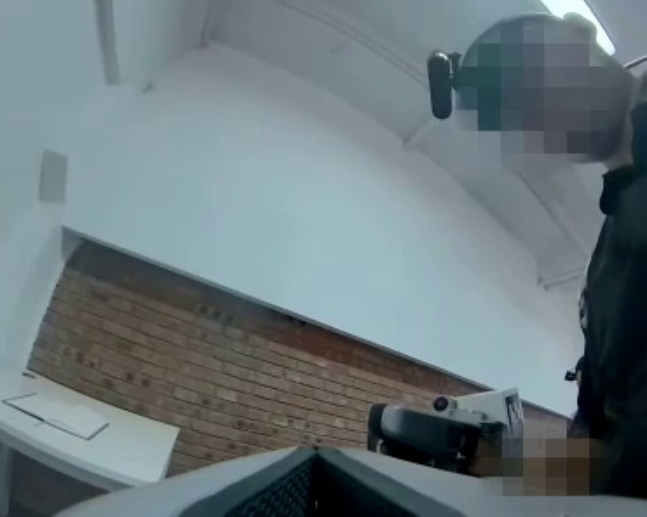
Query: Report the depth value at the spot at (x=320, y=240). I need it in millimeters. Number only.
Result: 1478
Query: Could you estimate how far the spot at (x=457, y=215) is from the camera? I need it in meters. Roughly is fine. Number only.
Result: 2.26
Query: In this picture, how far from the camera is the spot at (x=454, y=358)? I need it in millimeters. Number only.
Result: 1628
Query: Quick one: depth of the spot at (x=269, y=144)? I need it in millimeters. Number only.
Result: 1586
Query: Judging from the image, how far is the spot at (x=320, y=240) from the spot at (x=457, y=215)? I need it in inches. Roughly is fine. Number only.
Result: 58
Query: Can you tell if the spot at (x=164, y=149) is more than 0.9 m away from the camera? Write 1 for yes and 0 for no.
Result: 1
